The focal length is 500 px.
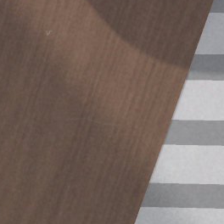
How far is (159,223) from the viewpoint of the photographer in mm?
187

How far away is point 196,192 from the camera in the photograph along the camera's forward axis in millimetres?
184

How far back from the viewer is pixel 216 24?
17.2 cm

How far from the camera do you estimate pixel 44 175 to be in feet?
0.60

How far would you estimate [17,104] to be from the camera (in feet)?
0.59

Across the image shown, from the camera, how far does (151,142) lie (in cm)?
18.1
